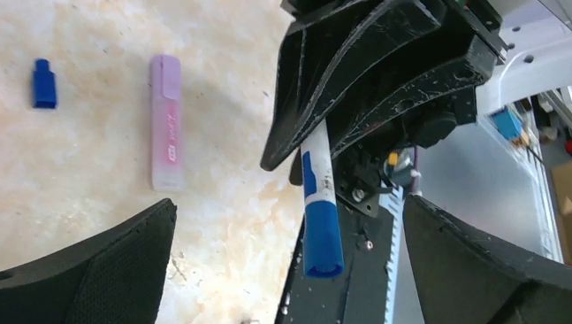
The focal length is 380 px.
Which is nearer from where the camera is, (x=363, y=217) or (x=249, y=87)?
(x=249, y=87)

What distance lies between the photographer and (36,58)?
267 mm

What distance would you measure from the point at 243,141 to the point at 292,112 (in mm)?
152

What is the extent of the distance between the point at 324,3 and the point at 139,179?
0.179 m

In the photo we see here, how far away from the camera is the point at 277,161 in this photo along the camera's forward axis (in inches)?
8.39

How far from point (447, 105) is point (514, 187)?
0.481 m

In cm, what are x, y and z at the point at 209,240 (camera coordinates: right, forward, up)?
(-5.9, 30.0, -6.1)

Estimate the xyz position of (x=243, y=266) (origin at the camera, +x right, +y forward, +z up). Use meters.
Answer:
(-0.034, 0.309, -0.084)

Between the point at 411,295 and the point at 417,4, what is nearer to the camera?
the point at 417,4

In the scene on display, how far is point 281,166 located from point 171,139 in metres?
0.118

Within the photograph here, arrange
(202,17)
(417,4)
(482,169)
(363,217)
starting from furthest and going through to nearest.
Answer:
(482,169)
(363,217)
(202,17)
(417,4)

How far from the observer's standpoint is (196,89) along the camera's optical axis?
13.54 inches

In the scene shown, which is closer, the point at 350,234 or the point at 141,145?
the point at 141,145

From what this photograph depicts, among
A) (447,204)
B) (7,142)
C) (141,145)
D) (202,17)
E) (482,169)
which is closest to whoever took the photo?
(7,142)

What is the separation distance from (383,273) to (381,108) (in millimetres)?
257

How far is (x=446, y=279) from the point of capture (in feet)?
0.355

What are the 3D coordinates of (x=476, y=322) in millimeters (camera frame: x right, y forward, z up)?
(46, 91, -38)

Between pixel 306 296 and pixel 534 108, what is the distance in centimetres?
115.0

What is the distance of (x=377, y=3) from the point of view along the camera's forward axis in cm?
16.1

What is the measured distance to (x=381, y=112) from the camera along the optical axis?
0.196 m

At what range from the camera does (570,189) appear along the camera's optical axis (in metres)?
2.750

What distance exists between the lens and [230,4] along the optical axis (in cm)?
41.4

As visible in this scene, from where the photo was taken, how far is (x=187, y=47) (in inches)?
14.01
